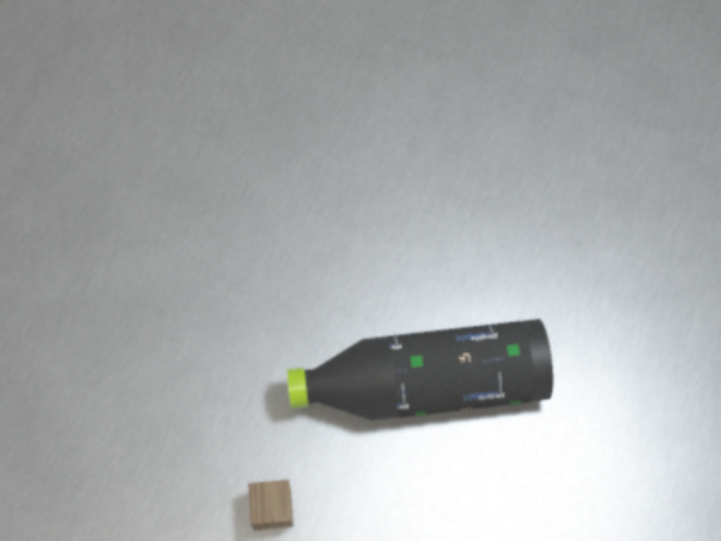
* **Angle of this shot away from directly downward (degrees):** 22 degrees
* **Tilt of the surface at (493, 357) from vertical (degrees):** 85 degrees
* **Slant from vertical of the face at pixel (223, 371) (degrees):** 90 degrees
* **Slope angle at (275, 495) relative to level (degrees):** 0 degrees
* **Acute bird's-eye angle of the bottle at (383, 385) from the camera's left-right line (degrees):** 7 degrees
